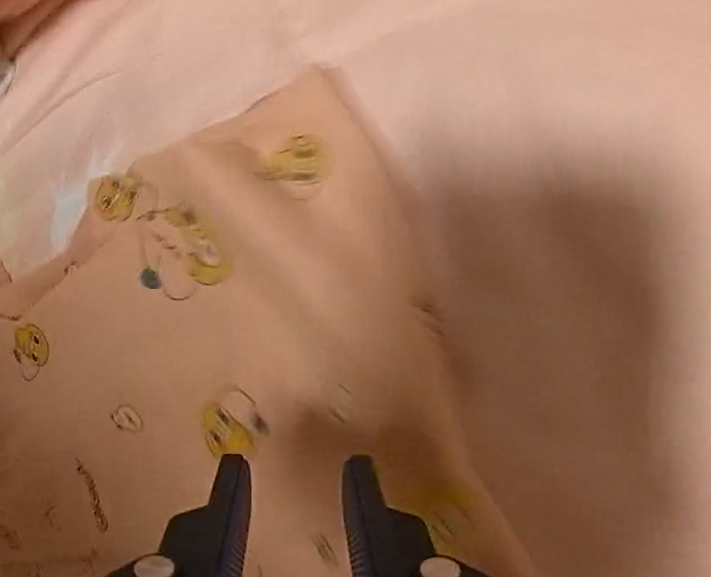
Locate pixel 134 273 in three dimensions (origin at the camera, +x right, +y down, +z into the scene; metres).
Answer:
(-0.087, -0.007, 0.193)

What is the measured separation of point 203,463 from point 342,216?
0.099 metres

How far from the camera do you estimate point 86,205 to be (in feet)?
0.701

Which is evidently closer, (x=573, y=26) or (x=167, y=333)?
(x=573, y=26)

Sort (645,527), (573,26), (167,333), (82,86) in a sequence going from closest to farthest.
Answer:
1. (645,527)
2. (573,26)
3. (167,333)
4. (82,86)

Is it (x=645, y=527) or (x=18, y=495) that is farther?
(x=18, y=495)

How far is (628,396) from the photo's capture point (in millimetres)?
134

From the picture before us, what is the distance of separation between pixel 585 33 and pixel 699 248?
7.9 centimetres

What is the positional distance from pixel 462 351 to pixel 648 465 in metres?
0.068

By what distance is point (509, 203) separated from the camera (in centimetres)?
15.2

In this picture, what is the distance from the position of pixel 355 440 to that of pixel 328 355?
28 mm

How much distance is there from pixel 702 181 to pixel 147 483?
223 mm

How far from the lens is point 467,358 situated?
150 mm

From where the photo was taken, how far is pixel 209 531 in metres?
0.084

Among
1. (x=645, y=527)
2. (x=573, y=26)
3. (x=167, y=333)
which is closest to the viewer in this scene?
(x=645, y=527)

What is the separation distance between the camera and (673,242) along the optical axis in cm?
13.5

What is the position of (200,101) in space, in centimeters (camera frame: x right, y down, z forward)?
(-6.1, -7.8, 19.6)

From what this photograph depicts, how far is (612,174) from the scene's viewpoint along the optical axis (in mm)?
143

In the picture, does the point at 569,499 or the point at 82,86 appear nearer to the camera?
the point at 569,499

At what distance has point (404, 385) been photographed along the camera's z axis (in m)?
0.154

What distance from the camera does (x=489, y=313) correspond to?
150 millimetres

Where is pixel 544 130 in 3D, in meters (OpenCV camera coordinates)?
(0.060, -0.050, 0.151)

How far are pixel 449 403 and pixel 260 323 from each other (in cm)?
6.8
